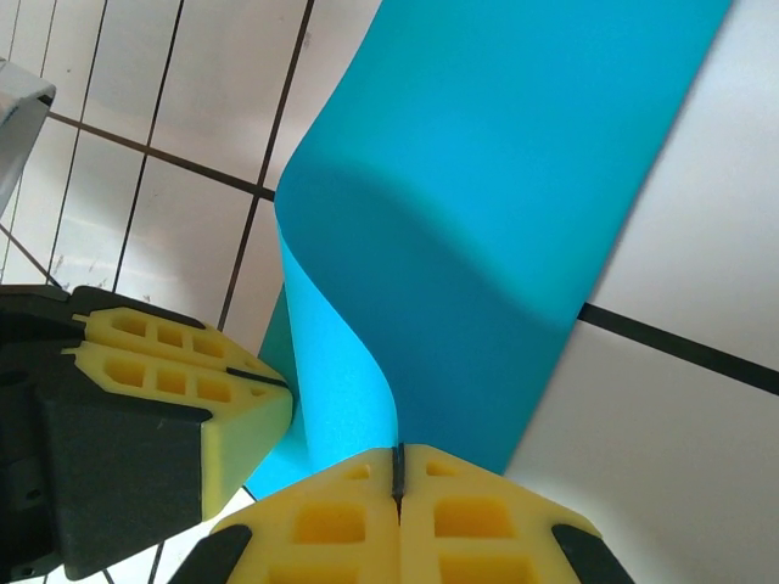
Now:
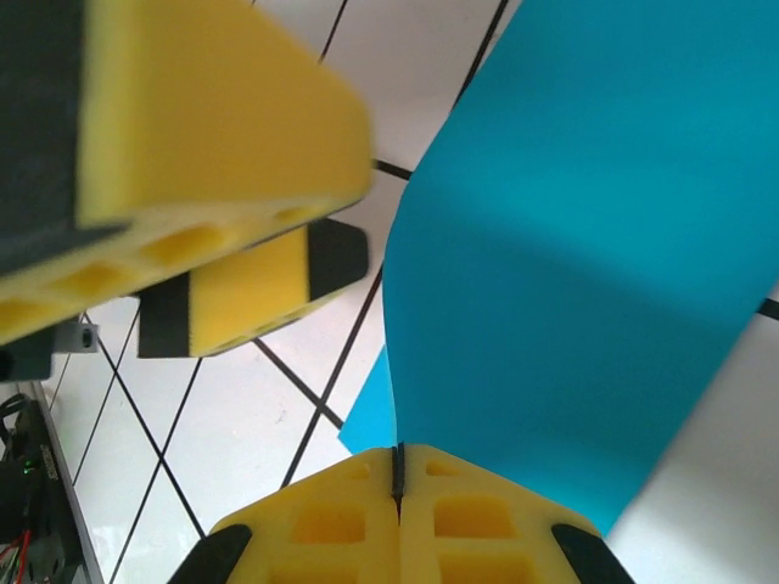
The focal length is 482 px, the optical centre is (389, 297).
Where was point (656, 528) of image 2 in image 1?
hidden
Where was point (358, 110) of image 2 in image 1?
moved
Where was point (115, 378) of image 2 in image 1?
hidden
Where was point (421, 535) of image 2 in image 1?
on the gripper
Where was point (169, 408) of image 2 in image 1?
hidden
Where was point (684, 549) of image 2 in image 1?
hidden
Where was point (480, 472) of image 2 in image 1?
on the gripper
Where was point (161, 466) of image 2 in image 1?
hidden
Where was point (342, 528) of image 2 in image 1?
on the gripper
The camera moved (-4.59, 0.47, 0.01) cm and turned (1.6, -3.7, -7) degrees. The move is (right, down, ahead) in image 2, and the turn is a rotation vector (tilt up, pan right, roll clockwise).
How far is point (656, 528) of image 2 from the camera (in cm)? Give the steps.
Match in image 1: hidden, so can't triangulate
Depth ≈ 11.7 cm
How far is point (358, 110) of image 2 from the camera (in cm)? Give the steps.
Match in image 1: it moved, so can't triangulate
Depth ≈ 7.0 cm
